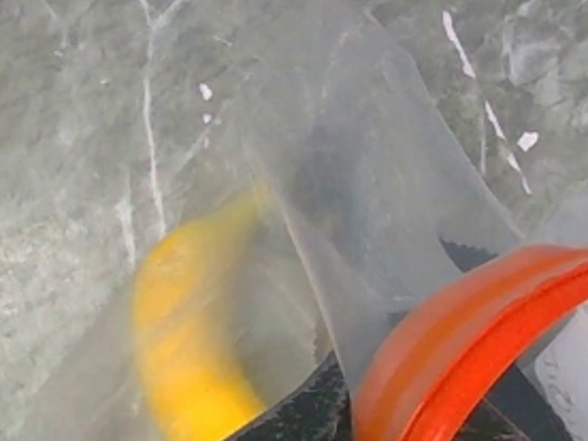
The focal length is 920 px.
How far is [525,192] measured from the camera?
35.4 centimetres

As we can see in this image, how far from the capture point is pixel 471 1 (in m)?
0.37

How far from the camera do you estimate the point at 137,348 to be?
13.93 inches

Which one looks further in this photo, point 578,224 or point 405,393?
point 578,224

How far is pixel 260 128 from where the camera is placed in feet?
1.20

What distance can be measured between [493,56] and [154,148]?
0.456 feet

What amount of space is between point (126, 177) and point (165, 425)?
9.5cm

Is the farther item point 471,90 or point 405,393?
point 471,90

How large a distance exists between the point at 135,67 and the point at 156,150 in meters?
0.04

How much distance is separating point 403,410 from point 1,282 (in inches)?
11.31

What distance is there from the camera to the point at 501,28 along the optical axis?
0.37m

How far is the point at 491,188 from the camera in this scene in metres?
0.35

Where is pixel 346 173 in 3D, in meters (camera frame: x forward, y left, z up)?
(0.362, -0.022, 0.018)

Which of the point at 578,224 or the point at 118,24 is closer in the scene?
the point at 578,224

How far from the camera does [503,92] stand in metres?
0.36

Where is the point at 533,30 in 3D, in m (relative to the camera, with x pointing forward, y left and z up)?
(0.368, -0.099, 0.078)

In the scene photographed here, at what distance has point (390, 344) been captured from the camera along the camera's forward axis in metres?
0.13

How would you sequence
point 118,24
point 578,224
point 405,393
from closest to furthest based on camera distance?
point 405,393 < point 578,224 < point 118,24

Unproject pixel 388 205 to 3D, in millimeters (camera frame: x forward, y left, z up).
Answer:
(359, -38, 6)

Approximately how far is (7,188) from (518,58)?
0.676 feet

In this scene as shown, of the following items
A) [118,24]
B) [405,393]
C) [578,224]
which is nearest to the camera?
[405,393]

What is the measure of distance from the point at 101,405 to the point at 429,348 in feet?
0.85

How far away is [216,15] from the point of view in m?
0.38
